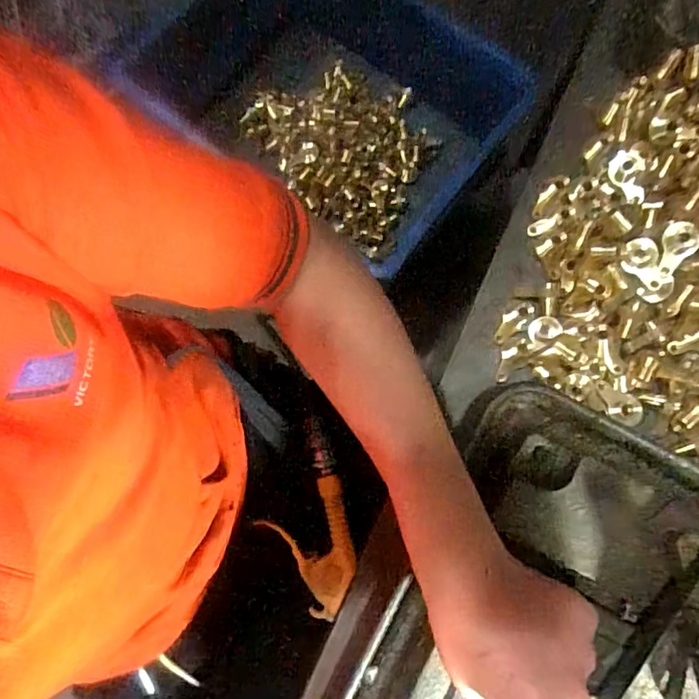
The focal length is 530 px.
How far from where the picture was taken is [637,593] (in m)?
0.362

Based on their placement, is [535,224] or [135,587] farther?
[535,224]

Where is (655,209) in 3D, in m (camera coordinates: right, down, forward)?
(0.252, -0.115, 0.440)

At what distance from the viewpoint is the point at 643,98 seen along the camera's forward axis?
18.89 inches

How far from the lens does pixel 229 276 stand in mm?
282

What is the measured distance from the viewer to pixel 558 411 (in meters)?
0.405

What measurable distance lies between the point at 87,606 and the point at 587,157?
0.520m

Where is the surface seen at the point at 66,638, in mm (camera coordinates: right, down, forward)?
(-155, 158, 291)

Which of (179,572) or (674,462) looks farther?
(179,572)

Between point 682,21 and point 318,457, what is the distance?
24.11 inches

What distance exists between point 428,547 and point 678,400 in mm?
259

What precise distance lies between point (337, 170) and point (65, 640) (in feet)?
1.877

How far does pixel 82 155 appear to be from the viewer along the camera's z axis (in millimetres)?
205

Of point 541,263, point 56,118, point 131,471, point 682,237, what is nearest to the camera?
point 56,118

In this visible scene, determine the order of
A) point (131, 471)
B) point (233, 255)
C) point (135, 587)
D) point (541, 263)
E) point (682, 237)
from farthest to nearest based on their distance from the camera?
point (541, 263)
point (682, 237)
point (135, 587)
point (131, 471)
point (233, 255)

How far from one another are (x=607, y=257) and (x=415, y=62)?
0.420m

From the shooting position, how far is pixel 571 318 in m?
0.448

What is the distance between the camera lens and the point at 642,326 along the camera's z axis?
0.419 metres

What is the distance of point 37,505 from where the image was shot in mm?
217

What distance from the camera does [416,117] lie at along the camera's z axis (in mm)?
737

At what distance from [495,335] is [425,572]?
221mm

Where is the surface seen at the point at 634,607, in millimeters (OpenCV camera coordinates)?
(193, 175, 361)
